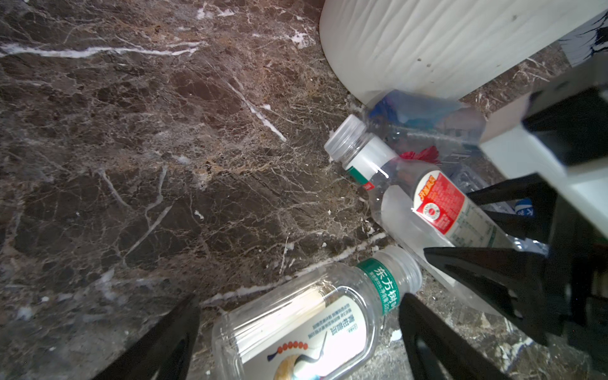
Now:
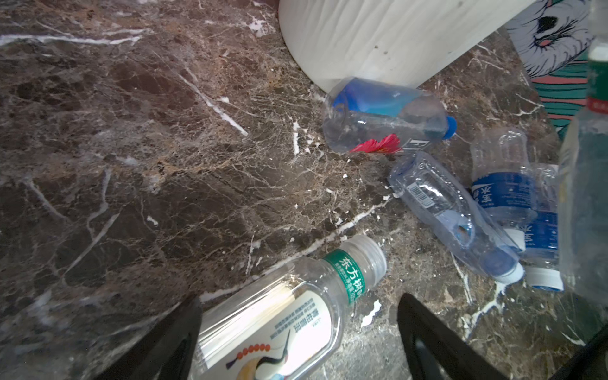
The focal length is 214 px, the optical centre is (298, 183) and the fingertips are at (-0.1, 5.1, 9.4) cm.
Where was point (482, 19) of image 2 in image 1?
[537, 33]
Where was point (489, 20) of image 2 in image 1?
[544, 34]
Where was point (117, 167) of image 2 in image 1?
[172, 164]
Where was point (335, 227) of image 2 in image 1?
[367, 236]
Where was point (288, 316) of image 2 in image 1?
[325, 318]
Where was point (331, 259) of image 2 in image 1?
[365, 267]
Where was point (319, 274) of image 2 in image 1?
[355, 281]
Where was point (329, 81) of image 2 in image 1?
[368, 92]
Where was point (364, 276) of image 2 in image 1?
[398, 288]
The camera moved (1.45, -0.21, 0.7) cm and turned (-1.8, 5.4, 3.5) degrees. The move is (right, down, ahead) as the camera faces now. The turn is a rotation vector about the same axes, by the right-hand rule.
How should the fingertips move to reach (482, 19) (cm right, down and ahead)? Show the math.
Same point in image 1: (537, 33)
Lens distortion: small
Corrected for the turn = (537, 33) rotated by (1.8, -5.4, -3.5) degrees = (492, 24)
Disparity in x = 492 - 482 = 10 px
Pixels from centre = 492 - 298 = 194 px
Depth = (focal length · move right - pixels from centre · move ahead) / disparity = (214 · 1.45 - 194 · 0.7) / 10 = (310.3 - 135.8) / 10 = 174.5 / 10 = 17.4 cm
Right of the camera ≈ 15.1 cm
Down from the camera ≈ -12.4 cm
Offset = (right, down, depth) - fingertips = (15.1, -12.4, 17.4) - (-0.1, 5.1, 9.4) = (15.2, -17.5, 8.0) cm
Would closing now pinch that exact spot? no
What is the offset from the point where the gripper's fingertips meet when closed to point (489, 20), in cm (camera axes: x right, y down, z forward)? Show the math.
Same point in image 1: (544, 34)
Lens distortion: small
Corrected for the turn = (544, 34) rotated by (1.8, -5.4, -3.5) degrees = (498, 25)
Disparity in x = 498 - 489 = 9 px, too small to triangulate
Depth ≈ 17.7 cm
Right of the camera ≈ 15.9 cm
Down from the camera ≈ -12.6 cm
Offset = (right, down, depth) - fingertips = (15.9, -12.6, 17.7) - (-0.1, 5.1, 9.4) = (16.0, -17.7, 8.3) cm
Would closing now pinch that exact spot? no
